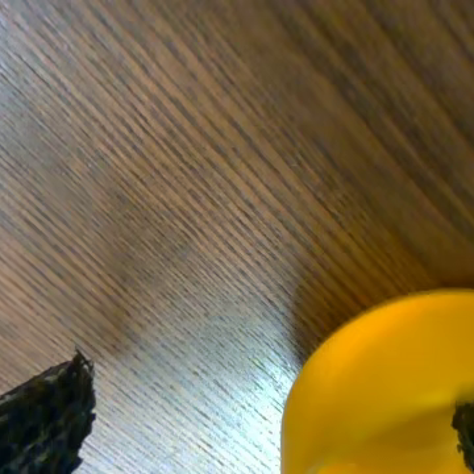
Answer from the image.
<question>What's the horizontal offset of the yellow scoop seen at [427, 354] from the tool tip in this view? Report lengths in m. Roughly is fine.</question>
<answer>Around 0.03 meters to the right.</answer>
